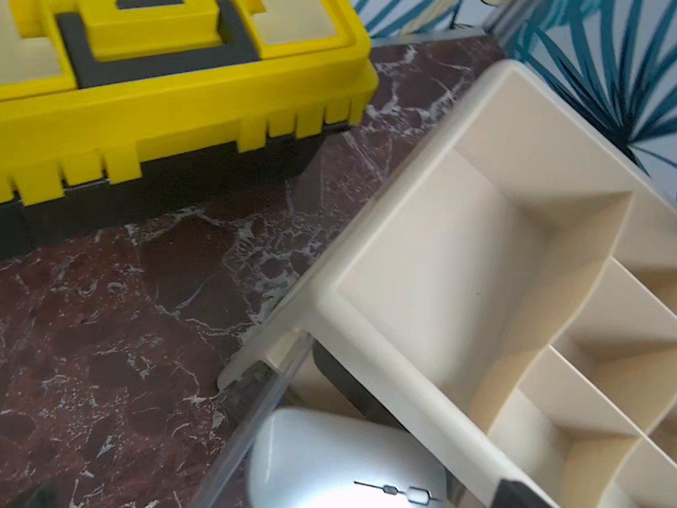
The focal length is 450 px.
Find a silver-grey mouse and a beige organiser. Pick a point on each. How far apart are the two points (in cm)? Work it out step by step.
Silver-grey mouse: at (345, 484), depth ≈ 22.6 cm
Beige organiser: at (559, 331), depth ≈ 19.7 cm
Gap in the image plane ≈ 11.8 cm
Depth gap = 22.6 - 19.7 = 2.9 cm
Distance = √(gap in the image plane² + depth gap²) = √(11.8² + 2.9²) = 12.2 cm
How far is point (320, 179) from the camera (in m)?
0.530
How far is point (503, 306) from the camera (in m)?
0.236
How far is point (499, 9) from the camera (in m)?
0.748
